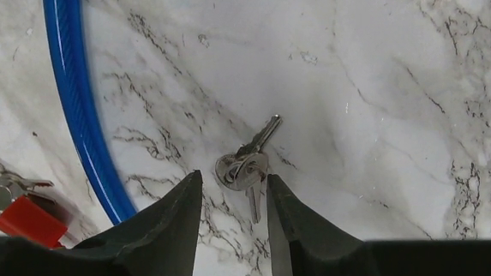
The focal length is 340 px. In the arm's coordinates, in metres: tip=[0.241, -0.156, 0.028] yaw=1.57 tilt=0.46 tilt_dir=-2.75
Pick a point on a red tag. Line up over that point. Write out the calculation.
Red tag: pixel (25, 219)
Where the gripper would land: (239, 171)
Gap right in the image ≈ -0.112 m
Gap up in the image ≈ -0.031 m
Image right, in the arm's axes = (cos(yaw), sin(yaw)) = (cos(1.57), sin(1.57)) = (0.001, 1.000)
Image up, in the arm's axes = (-sin(yaw), cos(yaw)) = (-1.000, 0.001)
Move = gap right × image right + gap up × image up = -0.112 × (0.001, 1.000) + (-0.031) × (-1.000, 0.001) = (0.031, -0.112) m
Goal = tip + move = (0.241, -0.156) + (0.031, -0.112) = (0.272, -0.268) m
Distance to move = √(0.031² + (-0.112)²) = 0.116 m
Lined up already (within 0.02 m)? 0.116 ≥ 0.02, so no
